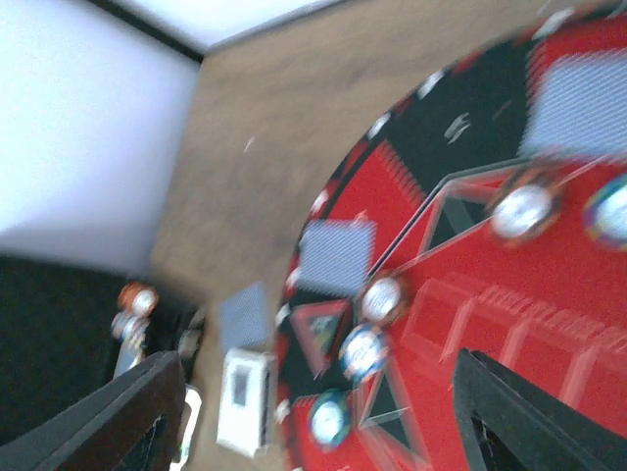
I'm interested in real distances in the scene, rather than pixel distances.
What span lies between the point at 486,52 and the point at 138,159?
0.596 m

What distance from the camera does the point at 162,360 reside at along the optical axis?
0.279 feet

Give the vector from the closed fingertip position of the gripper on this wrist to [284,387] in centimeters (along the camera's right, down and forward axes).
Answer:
(-2.9, 11.7, 28.6)

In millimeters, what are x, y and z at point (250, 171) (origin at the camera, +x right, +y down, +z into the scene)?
(-80, -84, 501)

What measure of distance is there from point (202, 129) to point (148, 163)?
0.150 m

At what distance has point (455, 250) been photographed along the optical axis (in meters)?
0.287

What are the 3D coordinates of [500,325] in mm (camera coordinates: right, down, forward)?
(127, 60, 256)

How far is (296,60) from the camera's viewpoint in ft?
1.575

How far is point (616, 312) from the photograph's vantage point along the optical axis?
0.214 metres

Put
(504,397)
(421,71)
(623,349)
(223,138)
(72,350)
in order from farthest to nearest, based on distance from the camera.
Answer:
(72,350)
(223,138)
(421,71)
(623,349)
(504,397)

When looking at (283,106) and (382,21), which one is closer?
(382,21)

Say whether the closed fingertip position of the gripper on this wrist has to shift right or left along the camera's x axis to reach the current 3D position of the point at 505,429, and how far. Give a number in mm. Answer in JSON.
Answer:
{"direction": "right", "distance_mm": 35}

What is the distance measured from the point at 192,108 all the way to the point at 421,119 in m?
0.468

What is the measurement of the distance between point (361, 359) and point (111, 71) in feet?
2.054

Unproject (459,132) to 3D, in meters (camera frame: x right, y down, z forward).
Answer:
(0.118, -0.081, 0.303)

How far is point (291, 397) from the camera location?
1.221 ft

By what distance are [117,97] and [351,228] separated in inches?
20.57

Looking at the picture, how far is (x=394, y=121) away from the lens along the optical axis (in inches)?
13.84

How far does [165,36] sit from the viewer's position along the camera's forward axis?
671mm

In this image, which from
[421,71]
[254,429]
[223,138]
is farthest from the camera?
[223,138]

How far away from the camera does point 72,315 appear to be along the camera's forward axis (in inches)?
23.89

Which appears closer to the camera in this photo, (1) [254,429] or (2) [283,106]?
(1) [254,429]

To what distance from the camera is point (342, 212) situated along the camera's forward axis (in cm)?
37.3

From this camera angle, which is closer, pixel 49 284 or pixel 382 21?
pixel 382 21

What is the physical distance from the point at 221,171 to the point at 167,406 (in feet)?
1.620

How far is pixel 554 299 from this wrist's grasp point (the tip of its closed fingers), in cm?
20.6

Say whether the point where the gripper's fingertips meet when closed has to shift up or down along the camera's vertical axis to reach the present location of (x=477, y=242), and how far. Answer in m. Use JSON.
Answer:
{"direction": "up", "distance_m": 0.029}
